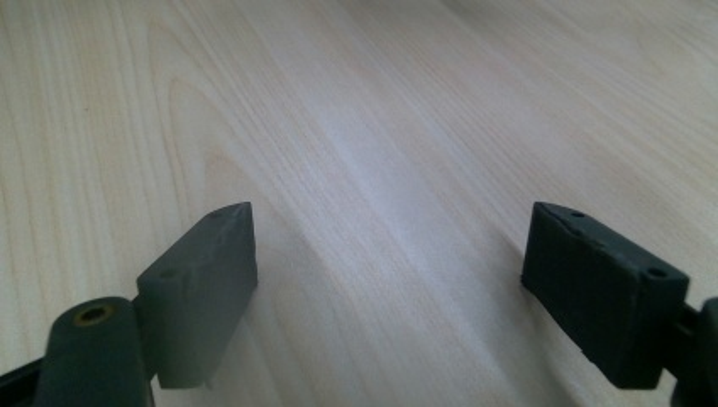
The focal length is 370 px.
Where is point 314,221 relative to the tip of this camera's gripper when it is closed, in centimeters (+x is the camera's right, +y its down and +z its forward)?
(-2.2, -0.1, 0.2)

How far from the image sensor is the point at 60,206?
117 mm

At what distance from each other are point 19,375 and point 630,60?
0.204 m

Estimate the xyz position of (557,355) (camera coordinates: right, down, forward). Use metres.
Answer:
(0.052, 0.039, 0.095)

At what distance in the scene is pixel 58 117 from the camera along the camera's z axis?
135 millimetres

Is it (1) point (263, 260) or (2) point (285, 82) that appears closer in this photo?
(1) point (263, 260)

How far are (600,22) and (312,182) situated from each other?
5.76 inches

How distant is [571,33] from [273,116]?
0.131 meters

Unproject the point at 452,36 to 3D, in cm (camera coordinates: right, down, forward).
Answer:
(4.0, -7.1, 15.6)

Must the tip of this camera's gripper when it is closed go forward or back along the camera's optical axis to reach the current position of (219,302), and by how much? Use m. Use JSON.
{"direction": "back", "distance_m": 0.040}

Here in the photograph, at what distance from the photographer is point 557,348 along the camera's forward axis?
0.313ft

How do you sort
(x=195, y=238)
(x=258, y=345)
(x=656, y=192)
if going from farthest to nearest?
(x=656, y=192), (x=258, y=345), (x=195, y=238)

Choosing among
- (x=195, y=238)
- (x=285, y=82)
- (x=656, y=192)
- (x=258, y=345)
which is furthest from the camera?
(x=285, y=82)

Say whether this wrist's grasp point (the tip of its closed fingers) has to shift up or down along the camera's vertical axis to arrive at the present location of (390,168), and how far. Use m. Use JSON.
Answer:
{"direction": "up", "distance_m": 0.018}

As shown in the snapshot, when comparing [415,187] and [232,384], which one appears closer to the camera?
[232,384]

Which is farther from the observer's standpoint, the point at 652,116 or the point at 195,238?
the point at 652,116

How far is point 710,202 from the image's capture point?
117mm

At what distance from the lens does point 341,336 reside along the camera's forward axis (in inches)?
3.83

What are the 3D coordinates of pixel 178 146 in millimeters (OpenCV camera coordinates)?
(-63, -20, 128)

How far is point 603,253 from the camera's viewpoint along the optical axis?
6.3 cm

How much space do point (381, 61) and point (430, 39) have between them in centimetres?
2.5

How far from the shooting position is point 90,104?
13.9 cm

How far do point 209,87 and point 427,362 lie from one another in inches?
4.89

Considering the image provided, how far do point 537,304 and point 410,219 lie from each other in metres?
0.042

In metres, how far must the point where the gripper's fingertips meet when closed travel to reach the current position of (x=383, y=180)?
0.016

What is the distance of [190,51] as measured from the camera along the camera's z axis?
15.3 cm

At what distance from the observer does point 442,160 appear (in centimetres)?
12.5
